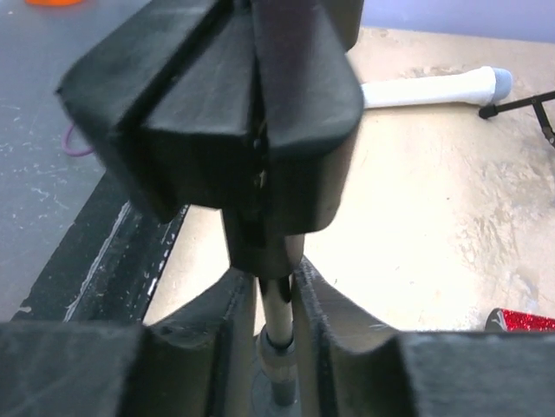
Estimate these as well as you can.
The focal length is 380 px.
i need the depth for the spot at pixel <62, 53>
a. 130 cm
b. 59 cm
b.
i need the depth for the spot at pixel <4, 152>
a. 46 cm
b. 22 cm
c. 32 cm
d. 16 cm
a.
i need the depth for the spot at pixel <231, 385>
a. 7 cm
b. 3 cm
a.
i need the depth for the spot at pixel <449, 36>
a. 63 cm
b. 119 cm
a.
